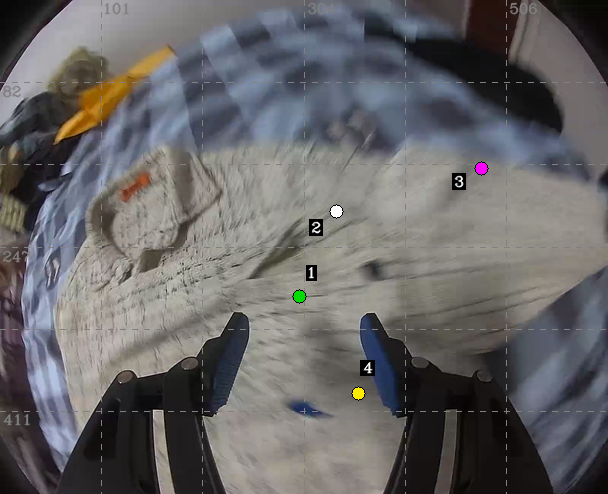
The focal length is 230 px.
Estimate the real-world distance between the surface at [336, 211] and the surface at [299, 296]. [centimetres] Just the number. 7
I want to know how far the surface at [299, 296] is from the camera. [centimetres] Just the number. 16
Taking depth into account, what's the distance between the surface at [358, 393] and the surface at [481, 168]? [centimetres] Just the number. 22
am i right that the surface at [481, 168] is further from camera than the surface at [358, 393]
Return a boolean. True
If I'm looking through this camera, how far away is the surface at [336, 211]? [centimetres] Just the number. 17
